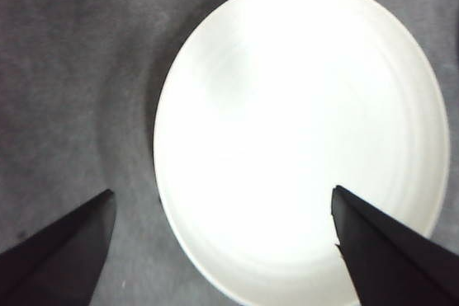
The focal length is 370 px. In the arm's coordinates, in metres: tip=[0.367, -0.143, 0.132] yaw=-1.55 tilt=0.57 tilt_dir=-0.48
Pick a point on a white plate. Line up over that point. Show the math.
White plate: pixel (301, 134)
Where the gripper would land: (178, 183)
Gap right in the picture ≈ 0.085 m
Gap up in the picture ≈ 0.030 m
Picture right, in the arm's axes = (cos(yaw), sin(yaw)) = (cos(-1.55), sin(-1.55)) = (0.021, -1.000)
Picture up, in the arm's axes = (-sin(yaw), cos(yaw)) = (1.000, 0.021)
Move = gap right * picture right + gap up * picture up = 0.085 * (0.021, -1.000) + 0.030 * (1.000, 0.021) = (0.032, -0.084) m
Goal = tip + move = (0.367, -0.143) + (0.032, -0.084) = (0.399, -0.227) m
Distance to move = sqrt(0.032^2 + (-0.084)^2) = 0.090 m
Lined up to begin with (within 0.02 m)? 0.090 >= 0.02, so no
